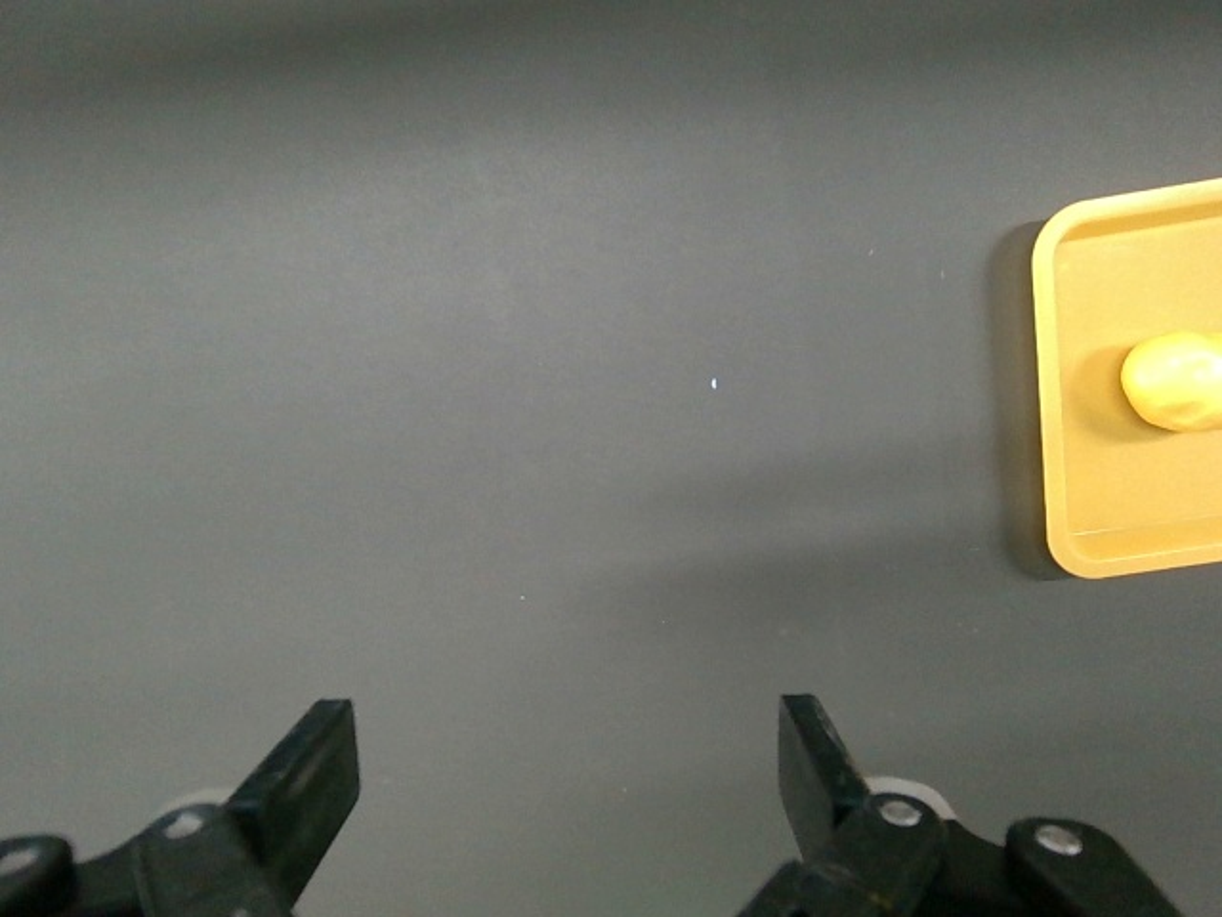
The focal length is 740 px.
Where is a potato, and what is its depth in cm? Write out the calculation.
Position in the image: (1175, 379)
Edge pixels: (1171, 333), (1171, 430)
Apparent span = 430 - 333 = 97 px
Actual span ~ 6.6 cm
Depth = focal length * actual span / apparent span = 740 * 6.6 / 97 = 50.4 cm
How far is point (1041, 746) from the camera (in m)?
0.585
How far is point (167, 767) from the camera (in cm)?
60.7
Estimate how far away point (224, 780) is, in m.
0.609
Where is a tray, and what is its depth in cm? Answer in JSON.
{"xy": [1070, 516], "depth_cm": 54.7}
